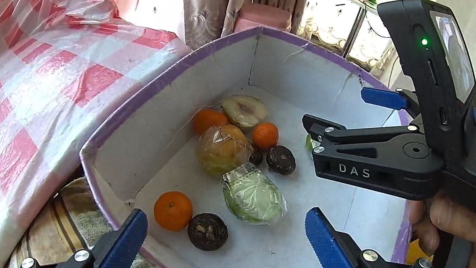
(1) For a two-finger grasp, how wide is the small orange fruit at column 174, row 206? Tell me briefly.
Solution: About 3.9 cm, judging by the image.
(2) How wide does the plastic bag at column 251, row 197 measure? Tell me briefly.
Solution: Close to 5.6 cm.
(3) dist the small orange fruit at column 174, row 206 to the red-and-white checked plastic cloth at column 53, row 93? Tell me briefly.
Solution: Roughly 18.9 cm.
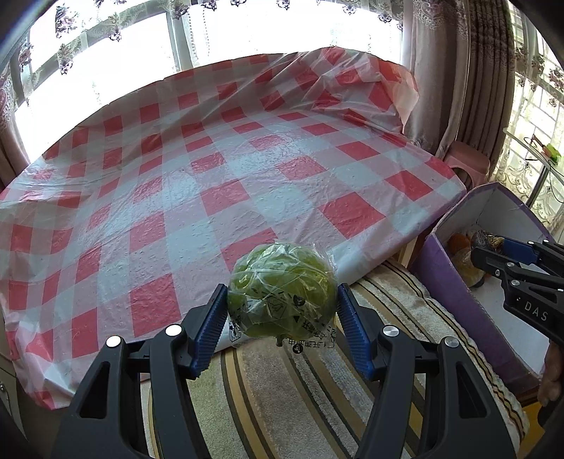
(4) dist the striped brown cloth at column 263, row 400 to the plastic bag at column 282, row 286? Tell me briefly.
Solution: Roughly 8.0 cm.
